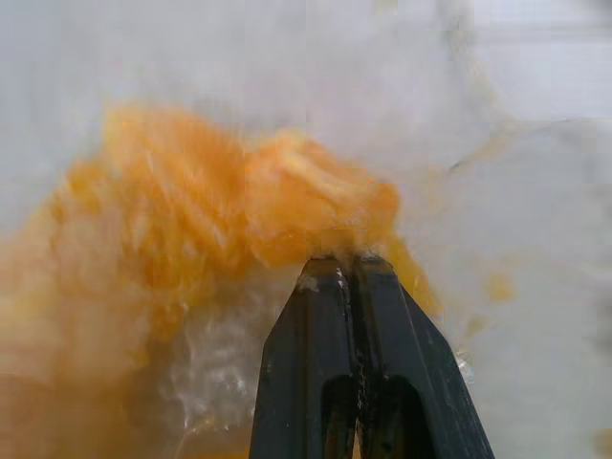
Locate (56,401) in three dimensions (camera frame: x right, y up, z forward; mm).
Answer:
(-56, -38, 83)

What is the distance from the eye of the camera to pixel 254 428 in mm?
55

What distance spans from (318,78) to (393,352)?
13.2 cm

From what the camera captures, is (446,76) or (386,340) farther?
(446,76)

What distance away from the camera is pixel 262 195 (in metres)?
0.097

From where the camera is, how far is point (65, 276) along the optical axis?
0.303 ft

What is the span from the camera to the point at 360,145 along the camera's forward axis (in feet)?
0.492

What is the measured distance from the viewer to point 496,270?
0.434 feet

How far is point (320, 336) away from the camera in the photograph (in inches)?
2.59

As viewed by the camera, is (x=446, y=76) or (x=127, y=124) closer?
(x=127, y=124)

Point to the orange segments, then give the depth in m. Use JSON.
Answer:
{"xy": [287, 202], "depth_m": 0.095}

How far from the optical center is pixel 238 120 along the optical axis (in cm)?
15.0

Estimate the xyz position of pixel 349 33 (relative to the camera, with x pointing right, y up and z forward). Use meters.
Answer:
(0.021, 0.093, 0.175)

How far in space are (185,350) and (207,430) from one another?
0.066ft

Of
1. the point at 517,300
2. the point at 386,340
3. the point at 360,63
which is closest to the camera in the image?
the point at 386,340

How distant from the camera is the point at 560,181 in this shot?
152 mm

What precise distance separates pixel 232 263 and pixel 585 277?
0.125 meters

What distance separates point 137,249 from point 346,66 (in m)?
0.123
